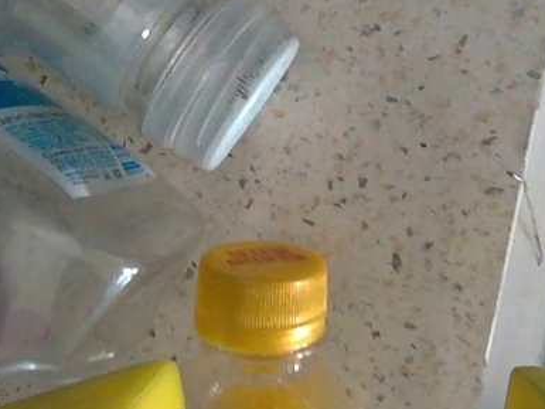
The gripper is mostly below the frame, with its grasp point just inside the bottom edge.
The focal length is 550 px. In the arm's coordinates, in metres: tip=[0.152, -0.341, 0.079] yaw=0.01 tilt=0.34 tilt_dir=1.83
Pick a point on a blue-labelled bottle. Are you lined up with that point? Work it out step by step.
Blue-labelled bottle: at (9, 179)
Spot straight below the gripper: (363, 279)
Offset right in the image ≈ -0.071 m
Offset up in the image ≈ 0.034 m
Image right, in the arm's axes = (cos(yaw), sin(yaw)) = (cos(0.01), sin(0.01)) = (1.000, 0.010)
Image up, in the arm's axes = (-sin(yaw), cos(yaw)) = (-0.010, 1.000)
Move = offset right × image right + offset up × image up = -0.071 × (1.000, 0.010) + 0.034 × (-0.010, 1.000) = (-0.071, 0.033) m
Target = tip + move = (0.152, -0.341) + (-0.071, 0.033) = (0.081, -0.308) m
Distance to move = √((-0.071)² + 0.033²) = 0.078 m
Lined up (within 0.02 m)? 0.078 ≥ 0.02, so no
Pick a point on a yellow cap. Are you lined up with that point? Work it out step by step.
Yellow cap: at (261, 300)
Spot straight below the gripper: (363, 279)
Offset right in the image ≈ -0.019 m
Offset up in the image ≈ 0.008 m, after correcting for the viewing angle (in raw pixels, the point is below the landing spot)
Image right, in the arm's axes = (cos(yaw), sin(yaw)) = (cos(0.01), sin(0.01)) = (1.000, 0.010)
Image up, in the arm's axes = (-sin(yaw), cos(yaw)) = (-0.010, 1.000)
Move = offset right × image right + offset up × image up = -0.019 × (1.000, 0.010) + 0.008 × (-0.010, 1.000) = (-0.019, 0.008) m
Target = tip + move = (0.152, -0.341) + (-0.019, 0.008) = (0.133, -0.333) m
Distance to move = √((-0.019)² + 0.008²) = 0.021 m
Lined up (within 0.02 m)? 0.021 ≥ 0.02, so no
